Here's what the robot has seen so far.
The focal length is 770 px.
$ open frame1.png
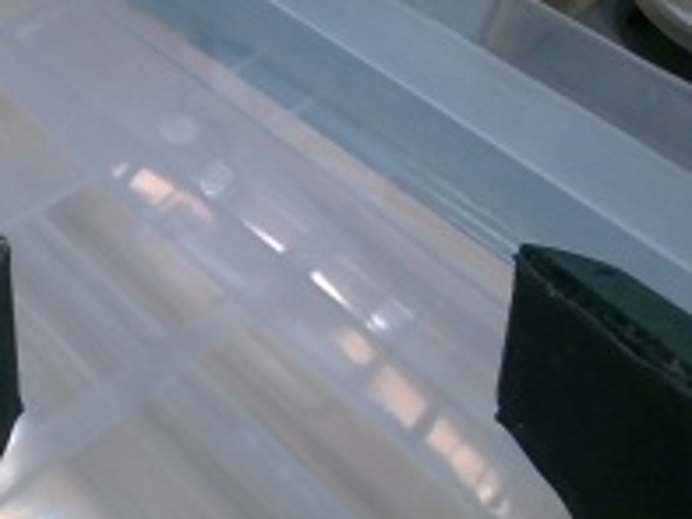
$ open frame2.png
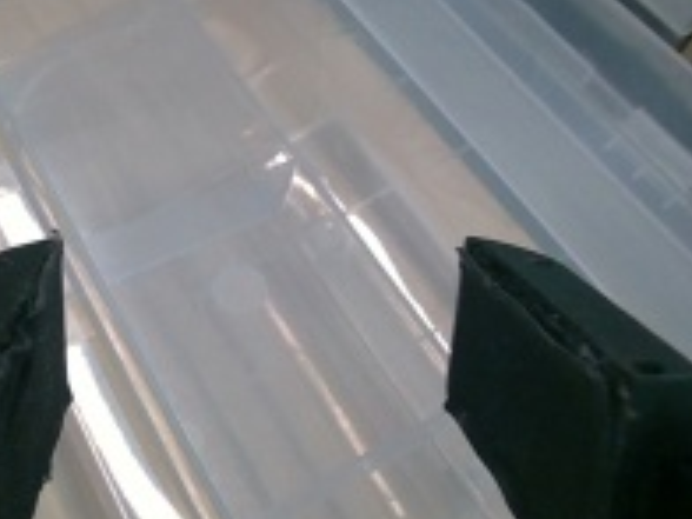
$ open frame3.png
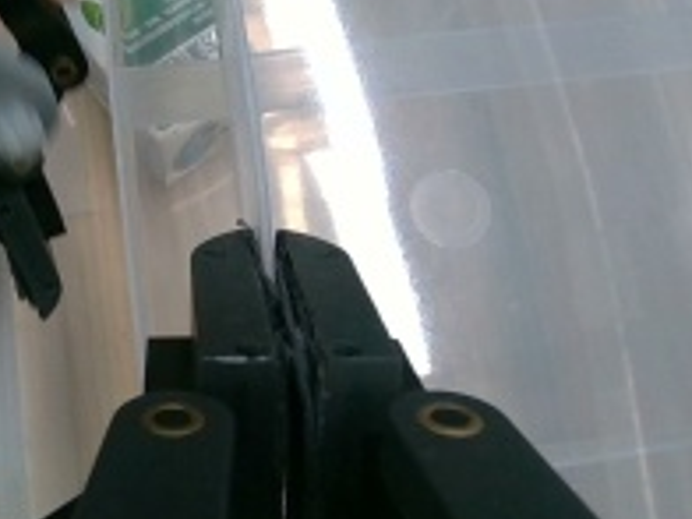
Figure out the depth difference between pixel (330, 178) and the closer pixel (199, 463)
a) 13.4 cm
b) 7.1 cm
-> a
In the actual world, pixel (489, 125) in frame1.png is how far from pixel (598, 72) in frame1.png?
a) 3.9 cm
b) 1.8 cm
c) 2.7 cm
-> a
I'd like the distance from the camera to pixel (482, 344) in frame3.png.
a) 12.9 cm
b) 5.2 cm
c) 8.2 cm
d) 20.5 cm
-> d
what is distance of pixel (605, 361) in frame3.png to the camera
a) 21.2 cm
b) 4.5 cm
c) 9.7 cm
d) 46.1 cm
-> a
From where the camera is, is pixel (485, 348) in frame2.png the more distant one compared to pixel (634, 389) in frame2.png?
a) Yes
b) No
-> a
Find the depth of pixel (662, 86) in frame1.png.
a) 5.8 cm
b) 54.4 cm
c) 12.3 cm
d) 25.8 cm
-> d
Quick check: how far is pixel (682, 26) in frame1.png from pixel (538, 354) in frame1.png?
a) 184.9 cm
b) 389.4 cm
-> a
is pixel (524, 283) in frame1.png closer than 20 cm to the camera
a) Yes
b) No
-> a
